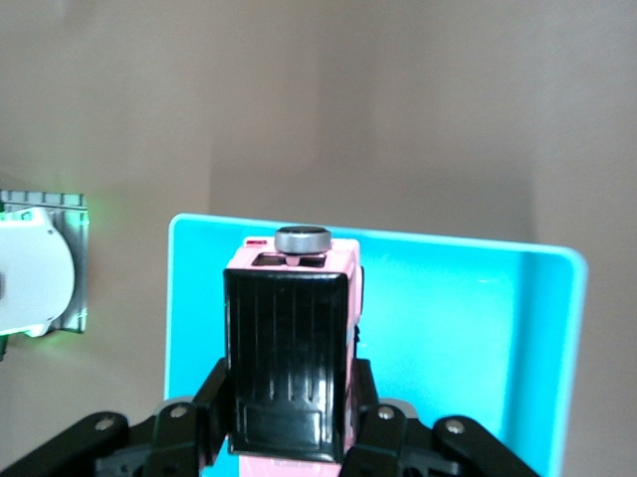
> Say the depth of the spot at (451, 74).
I'd say 29.7 centimetres.
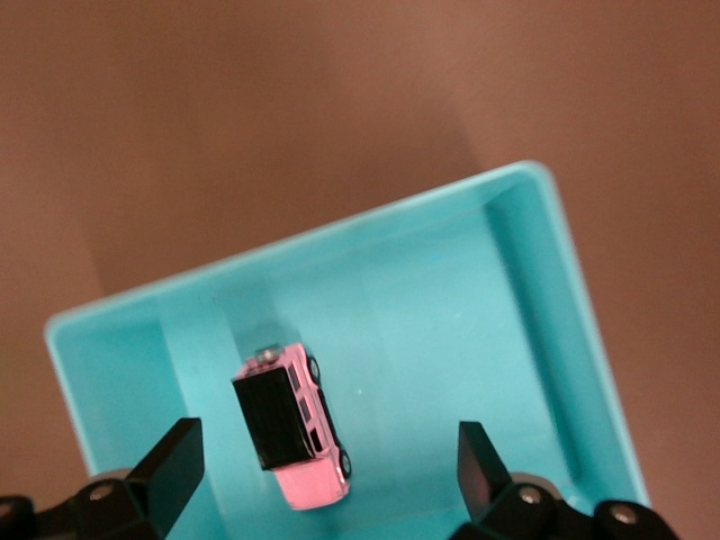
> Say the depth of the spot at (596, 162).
I'd say 31.5 centimetres.
